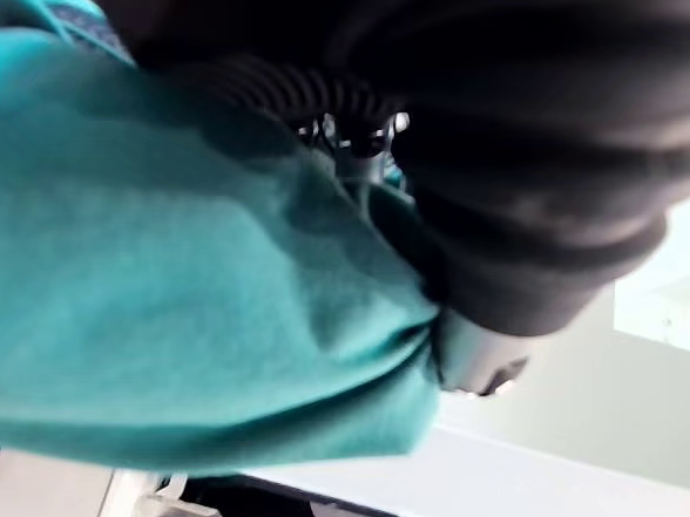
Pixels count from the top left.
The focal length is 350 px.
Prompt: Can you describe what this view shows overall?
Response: A large teal cloth fills the left and middle of the view, bunched up next to a dark, ribbed part with a silvery tip. The background is bright and mostly white or pale grey, with some dark and light shapes along the bottom edge. The picture is somewhat blurry.

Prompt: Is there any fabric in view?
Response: Yes, a large piece of teal fabric fills much of the left side.

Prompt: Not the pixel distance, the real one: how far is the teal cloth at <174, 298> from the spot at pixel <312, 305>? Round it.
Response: 1 inch

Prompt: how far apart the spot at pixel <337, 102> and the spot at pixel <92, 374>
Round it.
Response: 3 inches

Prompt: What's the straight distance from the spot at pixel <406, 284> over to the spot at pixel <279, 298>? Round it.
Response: 1 inch

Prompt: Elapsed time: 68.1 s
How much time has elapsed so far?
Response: 68.1 seconds

